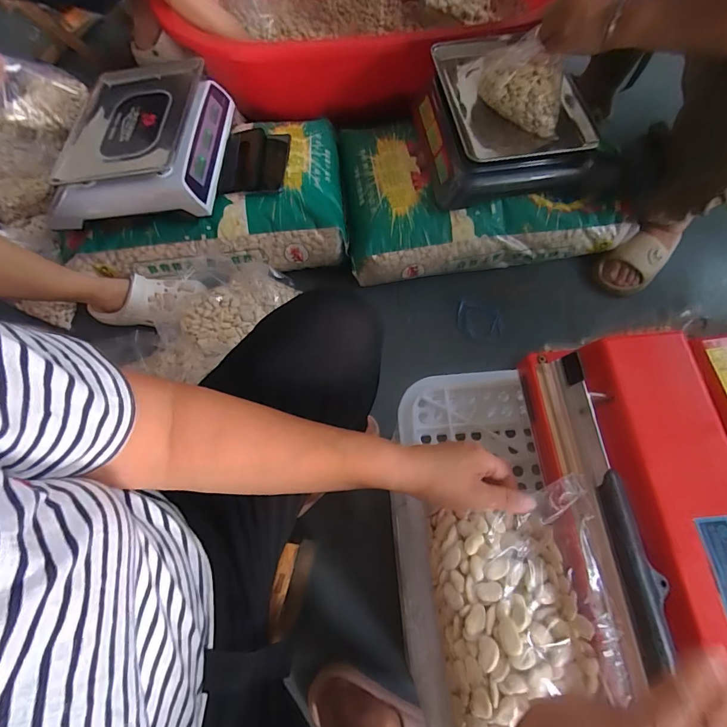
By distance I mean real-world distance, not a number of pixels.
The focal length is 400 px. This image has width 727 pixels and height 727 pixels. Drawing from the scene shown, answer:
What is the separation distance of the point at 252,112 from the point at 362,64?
333 millimetres

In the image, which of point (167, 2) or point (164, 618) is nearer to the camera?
point (164, 618)

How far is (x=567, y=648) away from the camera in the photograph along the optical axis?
32.5 centimetres

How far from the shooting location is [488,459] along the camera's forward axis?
1.204 feet

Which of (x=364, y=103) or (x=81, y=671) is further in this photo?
(x=364, y=103)

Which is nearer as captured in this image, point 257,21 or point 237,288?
point 237,288

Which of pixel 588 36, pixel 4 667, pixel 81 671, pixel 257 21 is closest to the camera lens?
pixel 4 667

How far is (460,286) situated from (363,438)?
0.59m

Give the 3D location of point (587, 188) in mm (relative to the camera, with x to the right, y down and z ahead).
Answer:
(431, -336, 760)

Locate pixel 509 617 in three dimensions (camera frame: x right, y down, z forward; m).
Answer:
(0.120, 0.210, 0.327)

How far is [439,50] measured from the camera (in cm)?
77.1

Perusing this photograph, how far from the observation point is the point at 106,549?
22.2 cm

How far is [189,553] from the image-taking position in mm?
343

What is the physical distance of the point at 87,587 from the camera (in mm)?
203

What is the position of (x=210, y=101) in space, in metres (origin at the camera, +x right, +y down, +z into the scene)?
(-0.314, -0.537, 0.810)

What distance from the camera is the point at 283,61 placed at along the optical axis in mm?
851

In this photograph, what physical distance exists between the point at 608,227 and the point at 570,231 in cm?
7.3

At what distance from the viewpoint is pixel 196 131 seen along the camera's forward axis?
2.621 ft

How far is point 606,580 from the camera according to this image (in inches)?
13.45

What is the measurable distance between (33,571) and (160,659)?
13.4 centimetres

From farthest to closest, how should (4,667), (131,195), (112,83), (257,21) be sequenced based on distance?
(257,21) > (112,83) > (131,195) > (4,667)

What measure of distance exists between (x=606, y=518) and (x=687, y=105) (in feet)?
2.27

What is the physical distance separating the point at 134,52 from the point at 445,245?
1.04 m
